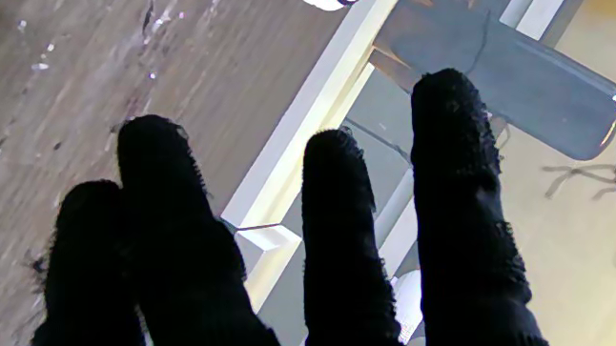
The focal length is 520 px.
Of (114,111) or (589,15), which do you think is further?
(589,15)

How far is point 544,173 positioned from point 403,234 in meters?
0.164

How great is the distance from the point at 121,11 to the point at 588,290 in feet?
1.822

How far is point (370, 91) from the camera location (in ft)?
1.863

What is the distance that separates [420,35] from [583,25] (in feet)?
0.544

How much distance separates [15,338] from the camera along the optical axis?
10.44 inches

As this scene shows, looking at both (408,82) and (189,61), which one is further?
(408,82)

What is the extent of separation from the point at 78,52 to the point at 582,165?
52.1 centimetres

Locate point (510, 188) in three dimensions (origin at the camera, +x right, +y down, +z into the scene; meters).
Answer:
(0.218, 0.015, 0.558)

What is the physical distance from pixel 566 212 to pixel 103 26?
52.1 centimetres

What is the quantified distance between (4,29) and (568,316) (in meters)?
0.590

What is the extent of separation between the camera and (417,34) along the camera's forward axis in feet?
1.820

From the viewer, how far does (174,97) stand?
0.886 ft

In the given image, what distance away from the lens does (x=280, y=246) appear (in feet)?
1.912

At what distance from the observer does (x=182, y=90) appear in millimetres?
274

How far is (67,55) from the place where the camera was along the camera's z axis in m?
0.162

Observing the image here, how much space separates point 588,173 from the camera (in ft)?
1.773

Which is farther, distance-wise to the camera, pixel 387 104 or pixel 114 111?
pixel 387 104

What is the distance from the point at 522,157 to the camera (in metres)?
0.551

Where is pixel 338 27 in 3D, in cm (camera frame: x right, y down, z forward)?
(3.4, -15.9, 55.4)

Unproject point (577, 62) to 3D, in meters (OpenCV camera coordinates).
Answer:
(0.281, -0.116, 0.528)
